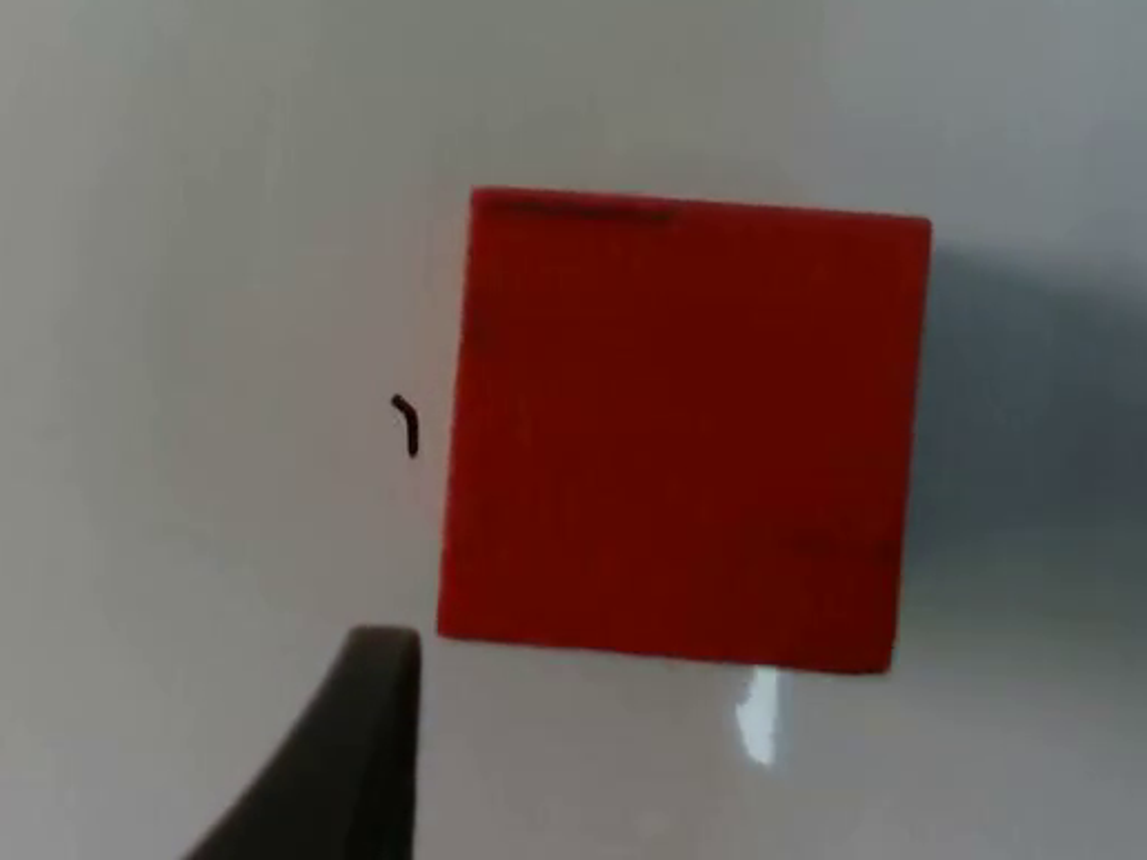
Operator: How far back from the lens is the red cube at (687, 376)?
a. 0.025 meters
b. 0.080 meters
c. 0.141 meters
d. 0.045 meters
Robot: c. 0.141 meters
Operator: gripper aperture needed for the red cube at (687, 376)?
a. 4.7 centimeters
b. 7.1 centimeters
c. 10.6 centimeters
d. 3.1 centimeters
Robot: a. 4.7 centimeters
